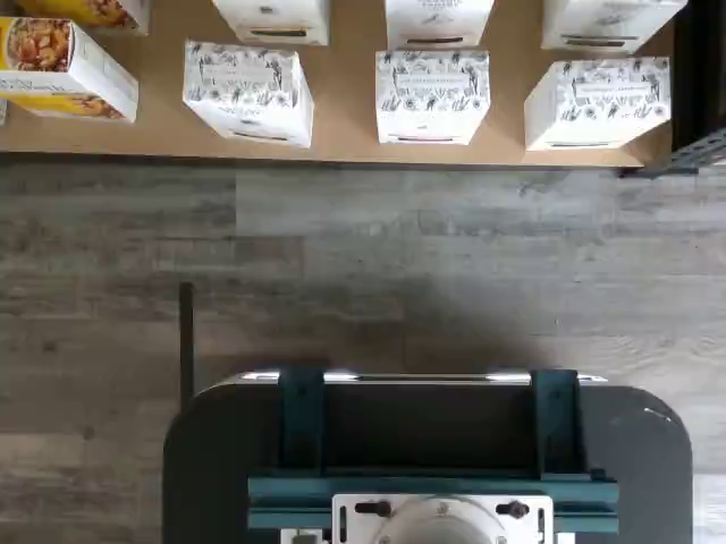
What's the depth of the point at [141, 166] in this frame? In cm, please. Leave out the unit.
99.0
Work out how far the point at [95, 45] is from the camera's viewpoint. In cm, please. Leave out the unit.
78.1
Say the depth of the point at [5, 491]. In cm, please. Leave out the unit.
99.5
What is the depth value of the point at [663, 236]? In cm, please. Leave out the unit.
96.6
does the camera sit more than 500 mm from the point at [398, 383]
yes
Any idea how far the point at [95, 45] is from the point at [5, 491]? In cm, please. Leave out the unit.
64.7
